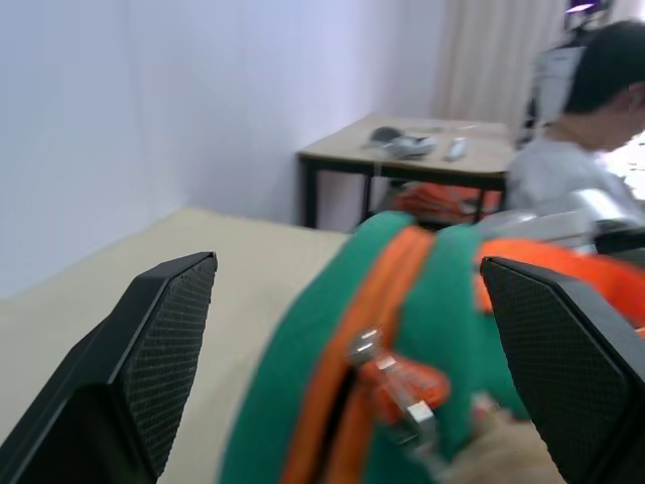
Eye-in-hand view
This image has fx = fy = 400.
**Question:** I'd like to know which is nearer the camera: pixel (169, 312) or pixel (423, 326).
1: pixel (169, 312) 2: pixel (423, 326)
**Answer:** 1

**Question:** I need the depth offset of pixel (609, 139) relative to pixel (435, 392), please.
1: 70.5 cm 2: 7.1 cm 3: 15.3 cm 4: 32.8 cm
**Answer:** 1

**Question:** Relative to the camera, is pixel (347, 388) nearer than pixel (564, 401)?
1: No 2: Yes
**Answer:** 1

